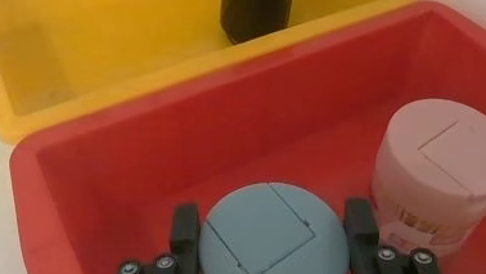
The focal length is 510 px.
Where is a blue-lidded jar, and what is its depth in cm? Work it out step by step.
Pixel: (271, 247)
Opposite edges: (199, 251), (347, 251)
Size in the image = 347 − 199 = 148 px
Physical size ≈ 4.7 cm
Distance = focal length × physical size ÷ size in the image = 510 × 4.7 ÷ 148 = 16.2 cm
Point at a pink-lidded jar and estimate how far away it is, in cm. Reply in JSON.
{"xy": [442, 170], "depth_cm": 18.2}
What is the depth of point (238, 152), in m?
0.263
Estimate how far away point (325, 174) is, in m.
0.272
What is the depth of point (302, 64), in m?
0.244
